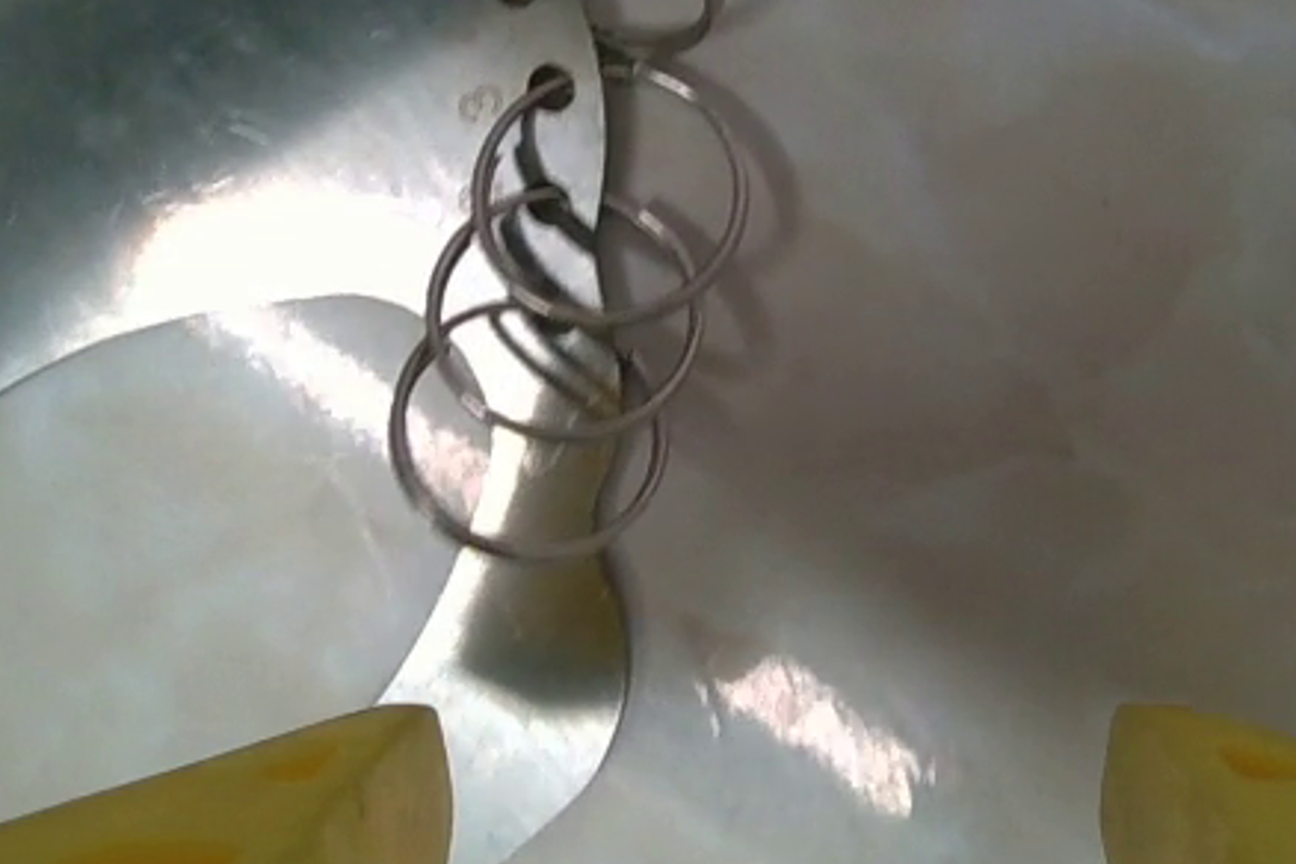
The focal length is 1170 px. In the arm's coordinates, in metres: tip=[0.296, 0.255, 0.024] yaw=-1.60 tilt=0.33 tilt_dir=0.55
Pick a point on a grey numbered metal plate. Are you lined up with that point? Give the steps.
Grey numbered metal plate: pixel (134, 90)
Spot straight below the gripper: (807, 673)
Error right in the image: about -0.063 m
Error up in the image: about 0.054 m
Image right, in the arm's axes = (cos(yaw), sin(yaw)) = (cos(-1.60), sin(-1.60)) = (-0.029, -1.000)
Image up, in the arm's axes = (-sin(yaw), cos(yaw)) = (1.000, -0.029)
Move = error right * image right + error up * image up = -0.063 * (-0.029, -1.000) + 0.054 * (1.000, -0.029) = (0.056, 0.061) m
Target = tip + move = (0.296, 0.255) + (0.056, 0.061) = (0.352, 0.316) m
Distance to move = sqrt(0.056^2 + 0.061^2) = 0.083 m
Lined up (within 0.02 m)? 0.083 >= 0.02, so no
